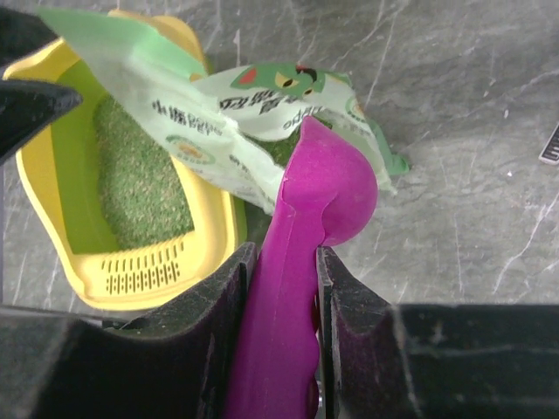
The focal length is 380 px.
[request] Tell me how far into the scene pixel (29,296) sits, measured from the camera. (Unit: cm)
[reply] 71.0
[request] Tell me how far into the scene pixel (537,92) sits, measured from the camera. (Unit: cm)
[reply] 39.3
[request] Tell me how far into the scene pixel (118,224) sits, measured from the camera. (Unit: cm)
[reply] 59.5
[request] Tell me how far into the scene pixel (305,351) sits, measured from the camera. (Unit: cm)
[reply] 10.5
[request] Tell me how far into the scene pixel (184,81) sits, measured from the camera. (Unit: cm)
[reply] 26.4
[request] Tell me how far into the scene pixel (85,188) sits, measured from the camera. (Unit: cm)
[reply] 59.7
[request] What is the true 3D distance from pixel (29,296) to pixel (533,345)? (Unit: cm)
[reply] 84.0
